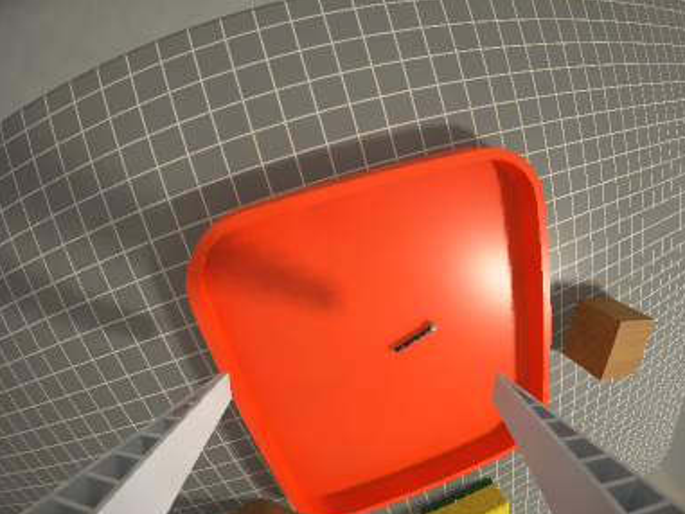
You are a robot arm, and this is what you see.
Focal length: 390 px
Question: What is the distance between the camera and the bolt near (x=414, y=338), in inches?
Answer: 7.4 in, roughly.

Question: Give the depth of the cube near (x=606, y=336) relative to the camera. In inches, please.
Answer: The cube near (x=606, y=336) sits about 7.4 in away.

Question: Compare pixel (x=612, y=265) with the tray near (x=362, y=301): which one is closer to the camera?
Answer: The tray near (x=362, y=301) is closer to the camera.

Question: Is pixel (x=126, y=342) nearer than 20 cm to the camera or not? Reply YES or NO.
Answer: YES

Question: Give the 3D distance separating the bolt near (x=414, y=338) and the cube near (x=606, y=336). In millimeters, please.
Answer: The distance is about 119 mm.

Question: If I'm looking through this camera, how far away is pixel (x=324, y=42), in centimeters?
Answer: Maybe 15.0 cm.

